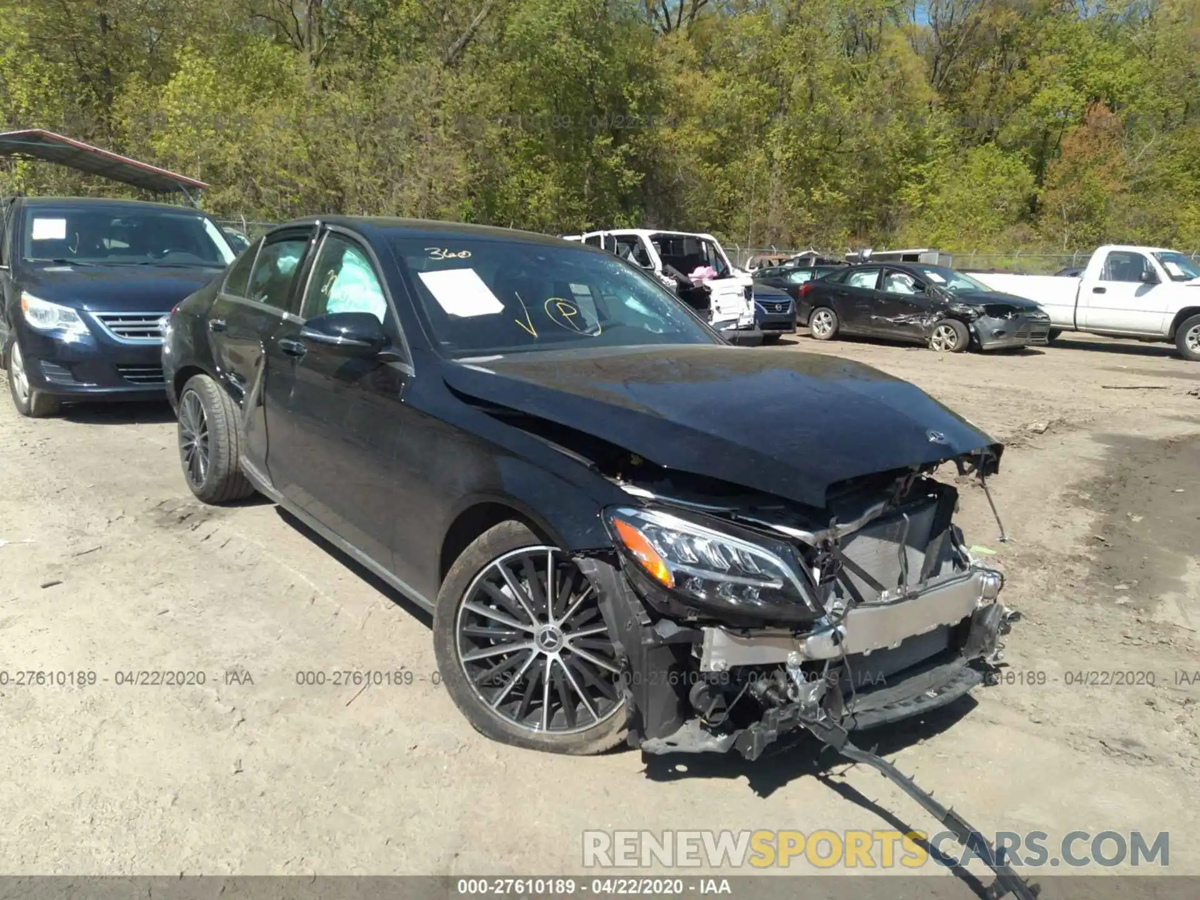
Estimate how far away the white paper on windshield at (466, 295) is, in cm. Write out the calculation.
Edge pixels: (418, 274), (503, 308)
Actual size ≈ 38.8 cm
Size in pixels = √((503 - 418)² + (308 - 274)²) = 92 px
Focal length ≈ 850 px
Depth = focal length × actual size / size in pixels = 850 × 38.8 / 92 = 358.5 cm
